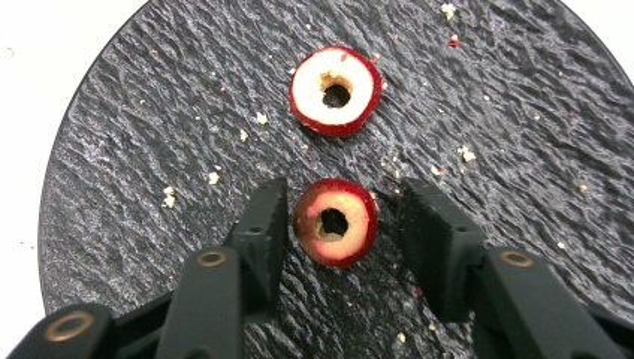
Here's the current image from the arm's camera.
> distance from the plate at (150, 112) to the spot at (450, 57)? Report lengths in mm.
About 113 millimetres.
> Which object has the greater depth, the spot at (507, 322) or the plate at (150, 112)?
The plate at (150, 112).
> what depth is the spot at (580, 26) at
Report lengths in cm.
About 10.5 centimetres.
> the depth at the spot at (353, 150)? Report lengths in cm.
About 12.1 centimetres.
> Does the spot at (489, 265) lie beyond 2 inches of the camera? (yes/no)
Yes.
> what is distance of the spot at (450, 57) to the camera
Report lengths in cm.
About 11.6 centimetres.
